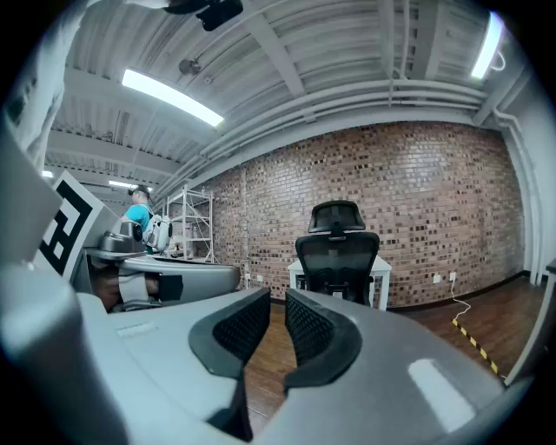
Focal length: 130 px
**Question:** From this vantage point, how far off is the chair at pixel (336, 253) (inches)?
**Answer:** 28.9 inches.

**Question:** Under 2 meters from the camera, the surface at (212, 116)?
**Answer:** Yes.

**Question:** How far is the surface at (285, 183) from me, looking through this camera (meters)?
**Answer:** 1.765 meters.

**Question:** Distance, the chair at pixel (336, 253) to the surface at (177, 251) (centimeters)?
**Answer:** 338.2 centimeters.

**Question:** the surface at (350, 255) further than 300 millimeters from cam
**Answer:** Yes.

